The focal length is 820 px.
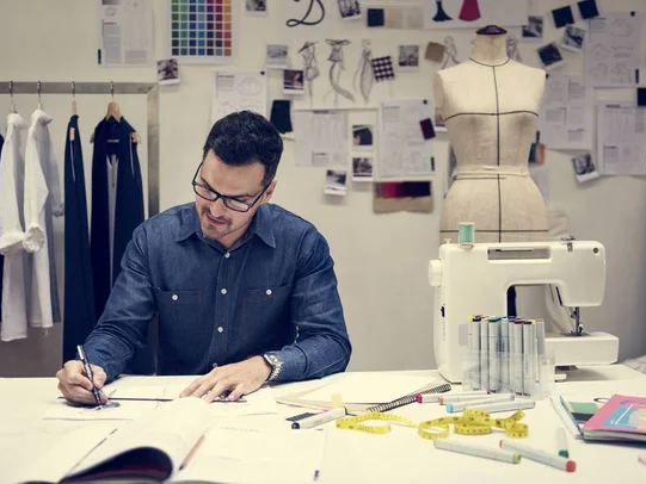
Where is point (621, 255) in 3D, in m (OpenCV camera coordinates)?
(1.43, 0.07, 3.94)

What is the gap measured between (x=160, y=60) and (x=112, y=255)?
0.93 meters

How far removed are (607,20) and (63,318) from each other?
9.23 feet

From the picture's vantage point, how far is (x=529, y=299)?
3.85m

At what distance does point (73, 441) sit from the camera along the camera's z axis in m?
1.39

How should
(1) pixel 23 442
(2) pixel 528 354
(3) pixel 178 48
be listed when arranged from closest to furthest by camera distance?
(1) pixel 23 442 → (2) pixel 528 354 → (3) pixel 178 48

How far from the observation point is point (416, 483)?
1278mm

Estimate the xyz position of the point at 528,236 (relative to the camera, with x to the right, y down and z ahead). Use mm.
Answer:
(717, -19, 2861)

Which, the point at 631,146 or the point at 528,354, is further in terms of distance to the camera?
the point at 631,146

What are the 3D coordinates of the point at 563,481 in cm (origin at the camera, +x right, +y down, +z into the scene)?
(38, 38, 129)

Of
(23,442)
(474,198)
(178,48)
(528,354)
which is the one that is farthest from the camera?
(178,48)

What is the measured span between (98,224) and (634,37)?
262 centimetres

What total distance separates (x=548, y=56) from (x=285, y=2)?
4.10ft

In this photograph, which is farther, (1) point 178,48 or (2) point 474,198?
(1) point 178,48

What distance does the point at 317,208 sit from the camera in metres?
3.80

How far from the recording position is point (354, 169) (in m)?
3.79

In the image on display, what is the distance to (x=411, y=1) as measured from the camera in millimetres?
3779

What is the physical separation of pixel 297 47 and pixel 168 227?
1724 millimetres

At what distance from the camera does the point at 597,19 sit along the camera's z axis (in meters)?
3.86

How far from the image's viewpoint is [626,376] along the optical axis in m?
2.06

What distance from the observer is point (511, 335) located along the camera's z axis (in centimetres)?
186

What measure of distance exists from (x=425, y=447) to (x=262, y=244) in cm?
96

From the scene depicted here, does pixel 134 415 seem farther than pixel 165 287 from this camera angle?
No
